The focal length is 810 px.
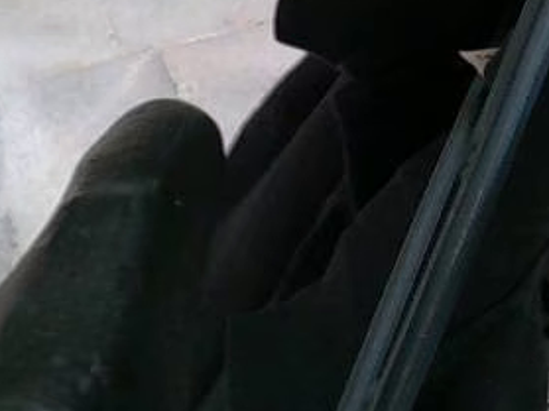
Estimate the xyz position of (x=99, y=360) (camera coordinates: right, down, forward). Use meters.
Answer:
(-0.013, 0.011, 0.062)

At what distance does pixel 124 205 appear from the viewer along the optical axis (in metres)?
0.074

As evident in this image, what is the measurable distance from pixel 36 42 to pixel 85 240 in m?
0.888

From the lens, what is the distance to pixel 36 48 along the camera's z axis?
90.0cm

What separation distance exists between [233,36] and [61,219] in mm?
889

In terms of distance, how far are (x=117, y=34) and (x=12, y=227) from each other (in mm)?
247

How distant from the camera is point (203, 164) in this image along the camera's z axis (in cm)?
9.3

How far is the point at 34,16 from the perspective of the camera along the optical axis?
0.912 m

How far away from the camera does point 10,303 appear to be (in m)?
0.066

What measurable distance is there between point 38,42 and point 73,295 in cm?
89.2

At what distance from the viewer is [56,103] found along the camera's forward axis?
2.888 feet

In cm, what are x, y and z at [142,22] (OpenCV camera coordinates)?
(-15.2, -21.2, 92.7)

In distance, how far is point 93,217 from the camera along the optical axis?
0.237 ft

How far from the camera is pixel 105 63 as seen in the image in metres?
0.905

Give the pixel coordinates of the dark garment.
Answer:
[516, 234]
